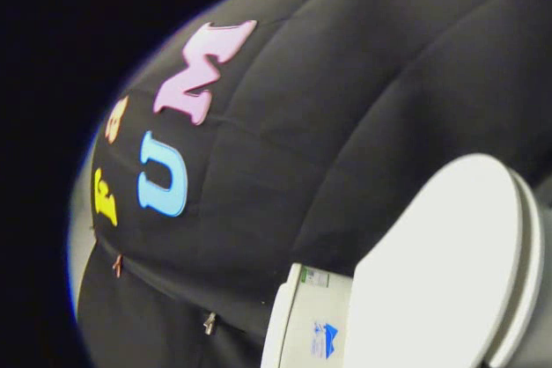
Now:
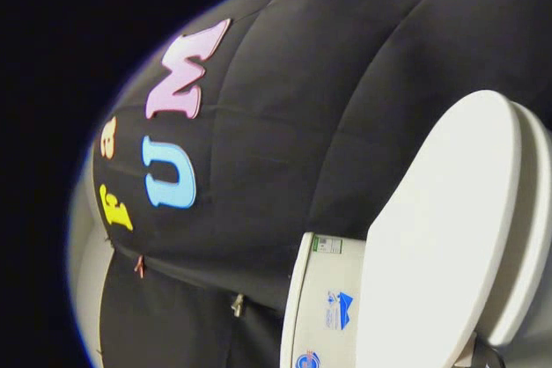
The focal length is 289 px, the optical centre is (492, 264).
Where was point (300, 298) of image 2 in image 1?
[287, 325]
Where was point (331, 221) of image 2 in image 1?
[315, 253]
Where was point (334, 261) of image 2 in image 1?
[321, 294]
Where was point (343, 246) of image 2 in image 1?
[330, 280]
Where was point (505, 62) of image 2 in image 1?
[498, 116]
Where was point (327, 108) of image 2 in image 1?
[327, 143]
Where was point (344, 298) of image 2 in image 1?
[330, 330]
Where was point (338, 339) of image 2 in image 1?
[323, 367]
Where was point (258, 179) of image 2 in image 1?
[249, 201]
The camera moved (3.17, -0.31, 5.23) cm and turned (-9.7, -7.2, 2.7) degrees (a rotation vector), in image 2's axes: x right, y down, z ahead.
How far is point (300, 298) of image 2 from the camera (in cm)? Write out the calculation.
In image 1: (287, 325)
Lens distortion: too large to triangulate
Depth by eye ≈ 46.1 cm
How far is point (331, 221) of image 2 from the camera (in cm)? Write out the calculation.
In image 1: (315, 253)
Lens distortion: too large to triangulate
Depth by eye ≈ 82.7 cm
